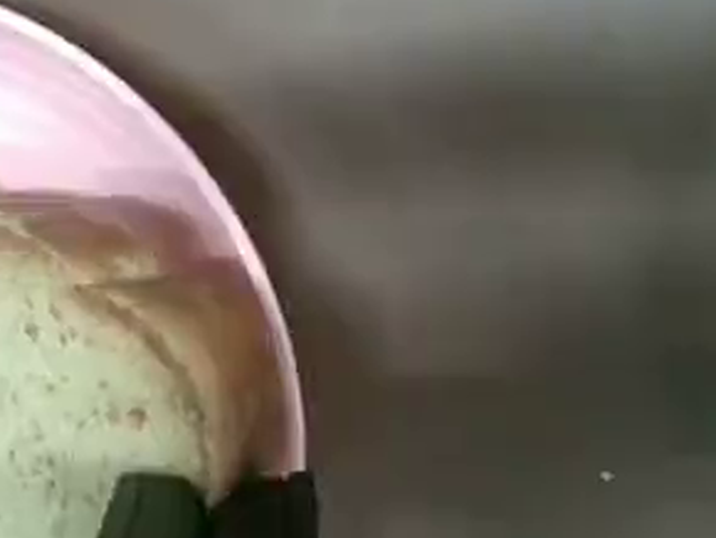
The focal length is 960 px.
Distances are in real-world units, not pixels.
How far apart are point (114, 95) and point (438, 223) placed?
7.6cm

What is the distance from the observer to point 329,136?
0.216 metres

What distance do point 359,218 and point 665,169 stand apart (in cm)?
6.6

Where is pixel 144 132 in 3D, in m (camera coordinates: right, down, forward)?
(-0.045, -0.029, 0.198)

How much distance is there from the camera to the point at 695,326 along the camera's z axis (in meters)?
0.212

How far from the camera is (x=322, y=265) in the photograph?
0.225 m

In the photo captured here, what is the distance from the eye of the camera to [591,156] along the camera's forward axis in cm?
20.6

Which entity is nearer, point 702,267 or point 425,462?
point 702,267

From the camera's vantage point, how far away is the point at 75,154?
21.9cm

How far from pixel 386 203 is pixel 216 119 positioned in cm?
4.4

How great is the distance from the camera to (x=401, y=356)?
0.745ft

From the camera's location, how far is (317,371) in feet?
0.762

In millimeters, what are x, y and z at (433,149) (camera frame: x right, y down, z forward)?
(16, -27, 212)

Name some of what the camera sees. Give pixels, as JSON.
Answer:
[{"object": "tan bread slice", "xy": [1, 366]}]

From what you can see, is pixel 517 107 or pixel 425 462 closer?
pixel 517 107

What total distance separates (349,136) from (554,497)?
96 millimetres

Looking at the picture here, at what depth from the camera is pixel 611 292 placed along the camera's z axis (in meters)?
0.213
